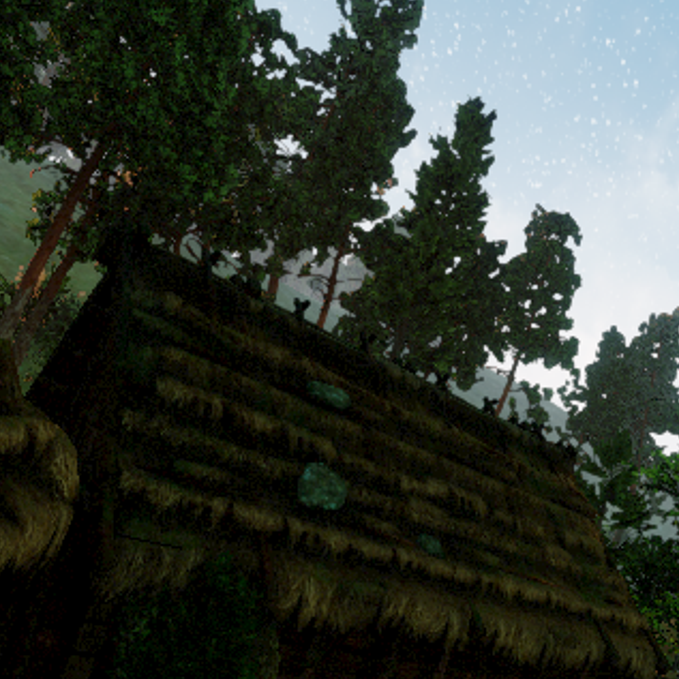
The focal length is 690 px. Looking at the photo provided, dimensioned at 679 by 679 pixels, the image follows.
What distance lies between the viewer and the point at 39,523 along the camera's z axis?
648 centimetres

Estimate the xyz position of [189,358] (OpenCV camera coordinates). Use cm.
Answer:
(-219, 37, 1101)

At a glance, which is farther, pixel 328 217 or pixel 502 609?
pixel 328 217

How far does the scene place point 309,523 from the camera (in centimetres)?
995

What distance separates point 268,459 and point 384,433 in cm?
315

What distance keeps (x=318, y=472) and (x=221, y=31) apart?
110ft

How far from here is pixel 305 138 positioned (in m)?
60.5

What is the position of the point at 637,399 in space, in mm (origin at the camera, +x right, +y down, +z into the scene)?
(31925, 6420, 68964)

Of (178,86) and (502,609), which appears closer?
(502,609)

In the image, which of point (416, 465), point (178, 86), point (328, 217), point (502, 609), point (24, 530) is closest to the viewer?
point (24, 530)

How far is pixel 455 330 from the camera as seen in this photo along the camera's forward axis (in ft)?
192

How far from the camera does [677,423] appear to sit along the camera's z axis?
63862mm

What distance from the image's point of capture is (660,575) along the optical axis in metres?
31.6

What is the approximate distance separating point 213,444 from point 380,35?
60.0 m

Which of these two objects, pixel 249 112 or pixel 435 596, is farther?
pixel 249 112

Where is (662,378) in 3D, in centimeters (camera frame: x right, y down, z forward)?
(3629, 430, 7202)

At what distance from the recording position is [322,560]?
9.83 m

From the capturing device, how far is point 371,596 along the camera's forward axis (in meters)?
9.66

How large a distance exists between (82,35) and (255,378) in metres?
32.5

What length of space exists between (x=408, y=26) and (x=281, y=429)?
61.7 metres

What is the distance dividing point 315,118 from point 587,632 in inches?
2344

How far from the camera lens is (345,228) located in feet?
179

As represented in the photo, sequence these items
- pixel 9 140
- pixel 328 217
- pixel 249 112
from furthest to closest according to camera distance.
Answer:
pixel 328 217, pixel 249 112, pixel 9 140
